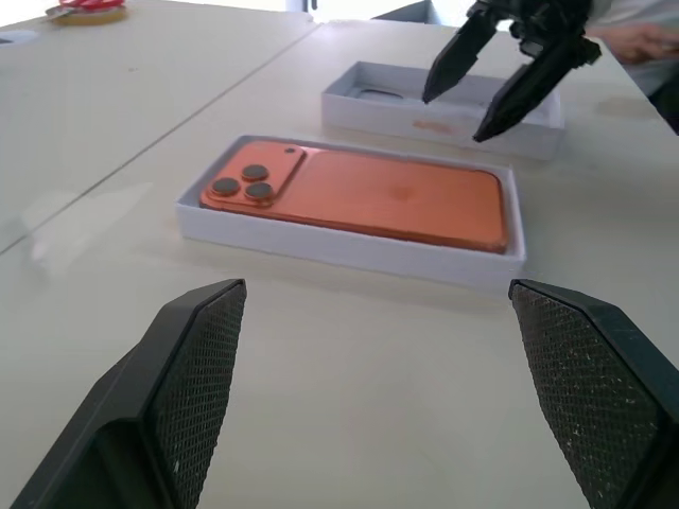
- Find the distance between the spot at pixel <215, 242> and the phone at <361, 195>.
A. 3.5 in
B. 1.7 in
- A.
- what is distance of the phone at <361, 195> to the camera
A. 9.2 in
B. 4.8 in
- A.
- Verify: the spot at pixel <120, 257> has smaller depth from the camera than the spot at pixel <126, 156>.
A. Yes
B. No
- A.
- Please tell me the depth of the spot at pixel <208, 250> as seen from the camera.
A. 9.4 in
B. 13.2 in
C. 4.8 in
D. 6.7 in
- A.
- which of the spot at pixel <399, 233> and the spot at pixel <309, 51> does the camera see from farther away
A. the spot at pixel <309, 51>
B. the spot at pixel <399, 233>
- A.
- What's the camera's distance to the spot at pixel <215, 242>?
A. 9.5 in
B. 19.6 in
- A.
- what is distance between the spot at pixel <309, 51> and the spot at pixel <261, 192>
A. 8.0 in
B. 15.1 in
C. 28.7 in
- B.
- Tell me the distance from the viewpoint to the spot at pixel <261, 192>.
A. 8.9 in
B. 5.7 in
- A.
